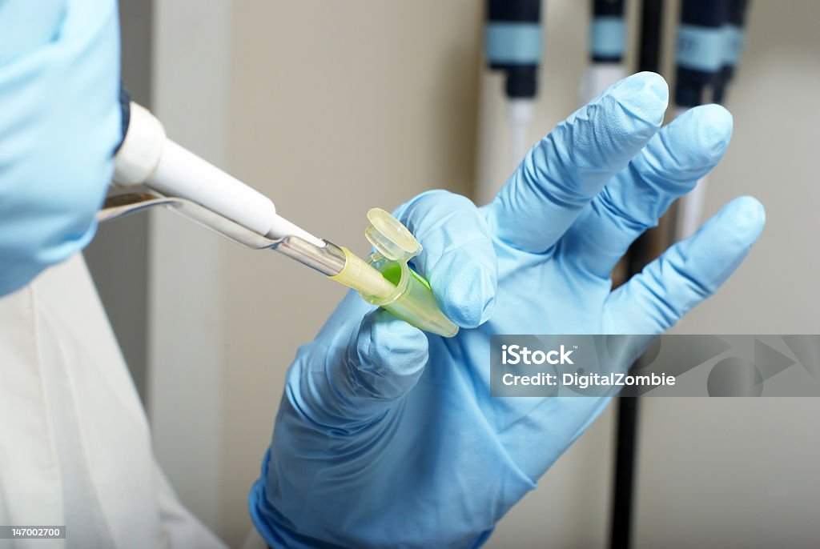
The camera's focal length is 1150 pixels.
**Question:** how long the open tube lid in real life
Tell me briefly.
**Answer:** Best guess, 0.016 m.

**Question:** how long the plastic microcentrifuge tube at <394, 275> in real life
Tell me briefly.
**Answer:** Best guess, 0.038 m.

**Question:** What's the depth of the open tube lid in this frame? Tell me briefly.
**Answer:** The open tube lid sits about 0.292 m away.

**Question:** Using depth, how far is the open tube lid at <391, 237> from the plastic microcentrifuge tube at <394, 275>? Tell me briefly.
**Answer:** Approximately 0.018 m.

**Question:** What distance separates the plastic microcentrifuge tube at <394, 275> from the camera? Tell me briefly.
**Answer:** The camera is 0.306 m from the plastic microcentrifuge tube at <394, 275>.

